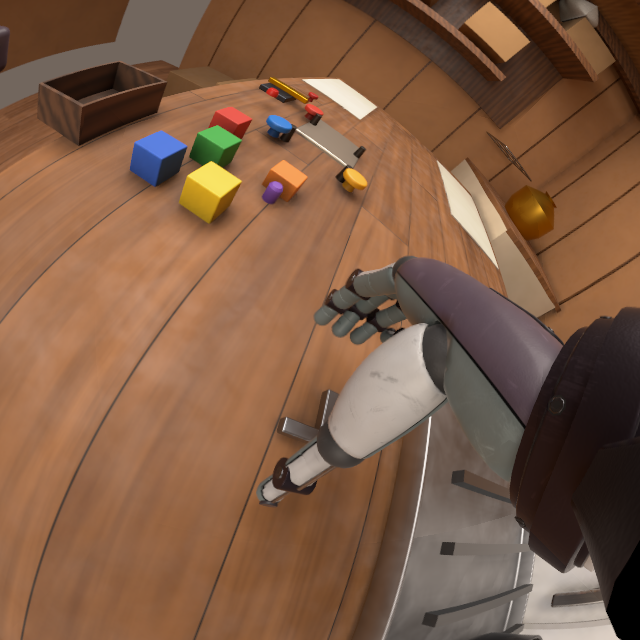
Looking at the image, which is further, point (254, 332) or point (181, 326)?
point (254, 332)

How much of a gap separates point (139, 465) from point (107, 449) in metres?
0.03

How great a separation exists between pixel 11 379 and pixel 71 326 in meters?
0.07

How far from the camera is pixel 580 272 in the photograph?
1171mm

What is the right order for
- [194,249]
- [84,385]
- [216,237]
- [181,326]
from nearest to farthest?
[84,385]
[181,326]
[194,249]
[216,237]

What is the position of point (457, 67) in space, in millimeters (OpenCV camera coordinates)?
(998, -1832, 1330)

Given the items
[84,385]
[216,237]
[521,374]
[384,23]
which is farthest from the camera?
[384,23]

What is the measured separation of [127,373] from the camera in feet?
0.57

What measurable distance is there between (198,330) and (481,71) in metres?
2.35

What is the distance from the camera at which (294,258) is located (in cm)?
32.7

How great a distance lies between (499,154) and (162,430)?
2.64 m

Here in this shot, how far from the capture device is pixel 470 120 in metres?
1.63

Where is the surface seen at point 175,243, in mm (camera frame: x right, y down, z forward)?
(-139, -73, 244)

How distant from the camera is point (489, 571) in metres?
0.27

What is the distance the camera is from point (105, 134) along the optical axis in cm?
23.9

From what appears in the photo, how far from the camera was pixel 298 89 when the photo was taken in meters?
0.68

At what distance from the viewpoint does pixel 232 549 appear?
0.513 feet

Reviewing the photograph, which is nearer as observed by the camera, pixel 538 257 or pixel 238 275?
pixel 238 275

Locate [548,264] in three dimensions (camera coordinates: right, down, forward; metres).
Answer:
(1.492, -0.362, 1.431)

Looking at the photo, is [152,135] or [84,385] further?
[152,135]

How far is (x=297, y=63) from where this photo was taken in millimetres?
1644

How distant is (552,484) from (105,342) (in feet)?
0.81

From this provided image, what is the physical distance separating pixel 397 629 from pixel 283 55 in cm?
287.7
